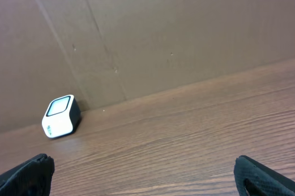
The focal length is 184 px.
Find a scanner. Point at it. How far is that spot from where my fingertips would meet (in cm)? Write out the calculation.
Where the fingertips would meet: at (146, 164), depth ≈ 9.5 cm
Scanner: at (60, 115), depth ≈ 54.3 cm
Ahead = object depth − fingertip depth = 54.3 − 9.5 = 44.8 cm
Right of the fingertips ≈ -25.8 cm
Down from the fingertips ≈ 2.2 cm
Straight-line distance = √(ahead² + right² + down²) = √(44.8² + (-25.8)² + 2.2²) = 51.7 cm
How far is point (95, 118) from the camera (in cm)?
61.2
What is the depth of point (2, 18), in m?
0.573
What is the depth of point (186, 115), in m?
0.461
